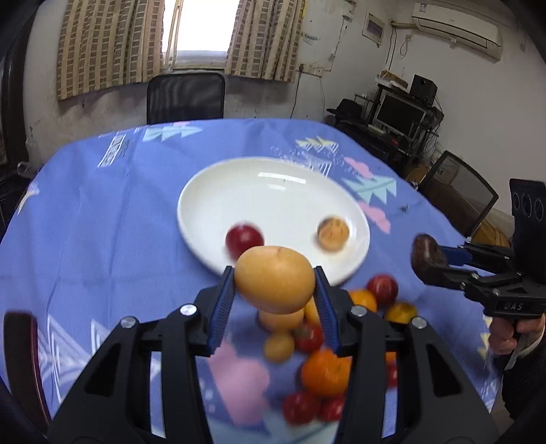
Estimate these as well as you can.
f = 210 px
The monitor seen at (399, 111) vs the white oval plate seen at (273, 191), which is nearer the lens? -> white oval plate
The large yellow fruit seen at (275, 280) nearer to the lens than the dark fruit seen at (425, 256)? (Y/N) -> Y
Guess how far the surface at (312, 112) is from the lens. In meters, please. Digits only. -> 1.504
Quick one: the black chair seen at (186, 97) or the blue patterned cloth seen at (102, 222), which is farther out from the camera? -> black chair
Relative to the camera, is the red fruit seen at (244, 239) nearer than the tan fruit seen at (333, 232)? (Y/N) -> Y
Say the depth of the surface at (204, 47). In meters, please. Digits only. -> 0.908
